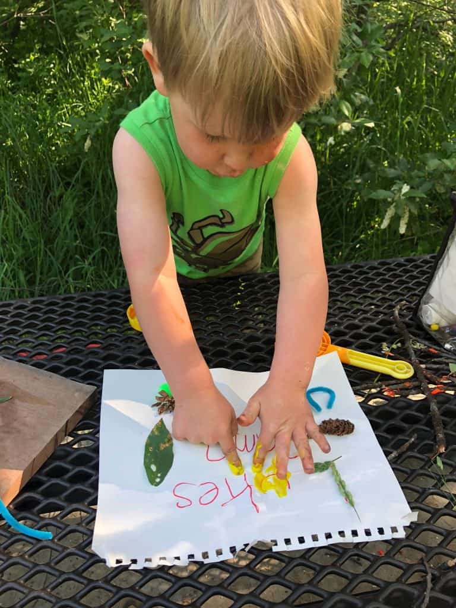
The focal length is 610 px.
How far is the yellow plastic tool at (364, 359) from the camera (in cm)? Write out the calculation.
Edges: (321, 344), (414, 372)
Actual size across the line of sight ≈ 17.4 cm
Size in the image = √((414 − 321)² + (372 − 344)²) = 97 px
Depth = focal length × actual size / size in the image = 610 × 17.4 / 97 = 109.4 cm
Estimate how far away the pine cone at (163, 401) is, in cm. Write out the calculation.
Edges: (162, 390), (162, 414)
Actual size across the line of sight ≈ 4.0 cm
Size in the image = 414 − 390 = 24 px
Depth = focal length × actual size / size in the image = 610 × 4.0 / 24 = 101.7 cm
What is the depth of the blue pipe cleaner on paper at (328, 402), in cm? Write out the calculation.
Edges: (306, 398), (336, 398)
Actual size across the line of sight ≈ 5.0 cm
Size in the image = 336 − 306 = 30 px
Depth = focal length × actual size / size in the image = 610 × 5.0 / 30 = 101.7 cm
